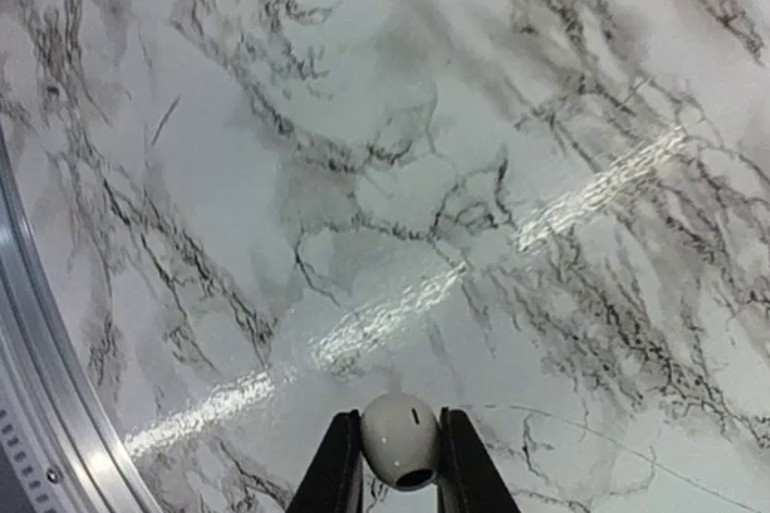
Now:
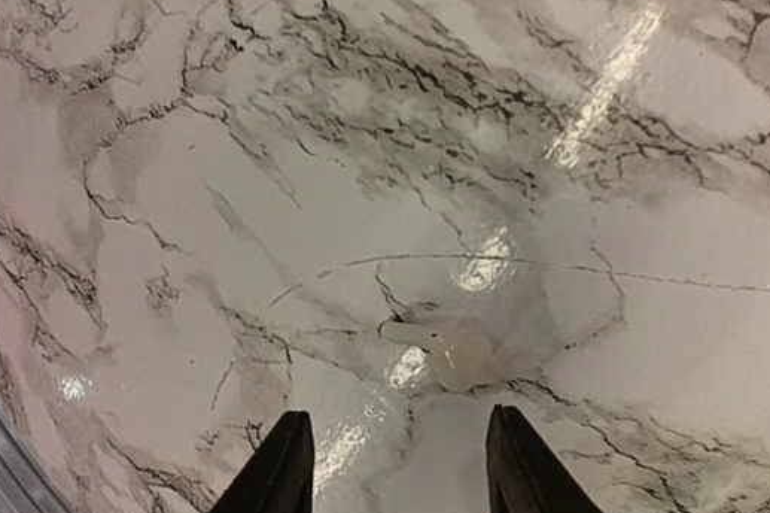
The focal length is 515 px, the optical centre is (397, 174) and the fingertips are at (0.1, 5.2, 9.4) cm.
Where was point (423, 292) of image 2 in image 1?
[549, 438]
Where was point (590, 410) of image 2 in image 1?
out of view
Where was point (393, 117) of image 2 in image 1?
[583, 330]
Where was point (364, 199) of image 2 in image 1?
[540, 371]
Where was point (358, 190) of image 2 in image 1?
[539, 365]
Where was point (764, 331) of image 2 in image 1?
out of view
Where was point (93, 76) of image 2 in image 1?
[337, 159]
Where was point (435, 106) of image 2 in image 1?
[610, 335]
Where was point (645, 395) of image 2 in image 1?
out of view
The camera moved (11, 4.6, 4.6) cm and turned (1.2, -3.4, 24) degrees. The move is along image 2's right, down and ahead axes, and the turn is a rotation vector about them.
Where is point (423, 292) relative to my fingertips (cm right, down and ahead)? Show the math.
In image 1: (549, 438)
Lens distortion: too large to triangulate
Depth by eye ≈ 14.1 cm
Right of the camera = (x - centre x) · depth / focal length = (423 - 397) · 14.1 / 515 = 0.7 cm
Down from the camera = (y - centre y) · depth / focal length = (292 - 174) · 14.1 / 515 = 3.2 cm
Offset = (right, down, depth) - fingertips = (0.7, 3.2, 14.1) - (0.1, 5.2, 9.4) = (0.6, -2.0, 4.7) cm
Is that point where the fingertips would close? no
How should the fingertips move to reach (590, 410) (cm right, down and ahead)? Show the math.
In image 1: out of view, so can't triangulate
Depth by eye ≈ 12.6 cm
Right of the camera ≈ 5.4 cm
Down from the camera ≈ 6.6 cm
Offset = (right, down, depth) - fingertips = (5.4, 6.6, 12.6) - (0.1, 5.2, 9.4) = (5.3, 1.4, 3.2) cm
Is that point where the fingertips would close? no
